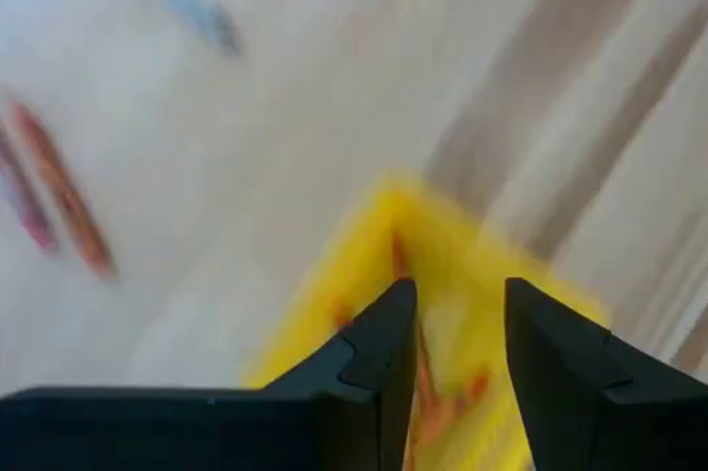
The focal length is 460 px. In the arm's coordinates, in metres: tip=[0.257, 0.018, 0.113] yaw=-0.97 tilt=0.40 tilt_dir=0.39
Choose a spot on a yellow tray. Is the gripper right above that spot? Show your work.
Yellow tray: at (412, 231)
Going straight down, the gripper lands at: (422, 269)
Offset right in the image ≈ -0.006 m
Offset up in the image ≈ 0.020 m
Image right, in the arm's axes = (cos(yaw), sin(yaw)) = (cos(-0.97), sin(-0.97)) = (0.565, -0.825)
Image up, in the arm's axes = (-sin(yaw), cos(yaw)) = (0.825, 0.565)
Move = offset right · image right + offset up · image up = -0.006 · (0.565, -0.825) + 0.020 · (0.825, 0.565) = (0.013, 0.016) m
Goal = tip + move = (0.257, 0.018) + (0.013, 0.016) = (0.270, 0.034) m
Length of the move = √(0.013² + 0.016²) = 0.021 m
Lined up (within 0.02 m)? 0.021 ≥ 0.02, so no
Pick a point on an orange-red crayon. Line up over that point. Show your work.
Orange-red crayon: at (53, 175)
Going straight down, the gripper lands at: (422, 269)
Offset right in the image ≈ -0.182 m
Offset up in the image ≈ 0.047 m
Image right, in the arm's axes = (cos(yaw), sin(yaw)) = (cos(-0.97), sin(-0.97)) = (0.565, -0.825)
Image up, in the arm's axes = (-sin(yaw), cos(yaw)) = (0.825, 0.565)
Move = offset right · image right + offset up · image up = -0.182 · (0.565, -0.825) + 0.047 · (0.825, 0.565) = (-0.064, 0.177) m
Goal = tip + move = (0.257, 0.018) + (-0.064, 0.177) = (0.193, 0.195) m
Length of the move = √((-0.064)² + 0.177²) = 0.188 m
Lined up before the move (within 0.02 m)? 0.188 ≥ 0.02, so no
